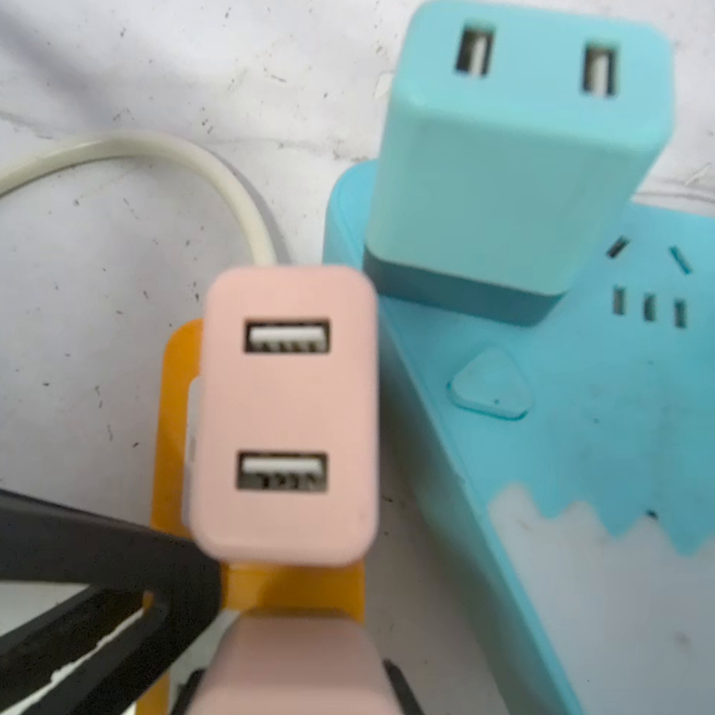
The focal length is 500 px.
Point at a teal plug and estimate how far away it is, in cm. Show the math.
Position in the image: (524, 137)
Opposite edges: (382, 139), (639, 185)
Size in the image = √((639 − 382)² + (185 − 139)²) = 261 px
Real size ≈ 3.8 cm
Depth = focal length × real size ÷ size in the image = 500 × 3.8 ÷ 261 = 7.3 cm
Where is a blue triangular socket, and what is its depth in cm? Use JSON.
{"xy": [662, 456], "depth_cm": 9.6}
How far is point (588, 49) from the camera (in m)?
0.074
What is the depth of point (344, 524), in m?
0.064
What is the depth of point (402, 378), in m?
0.107
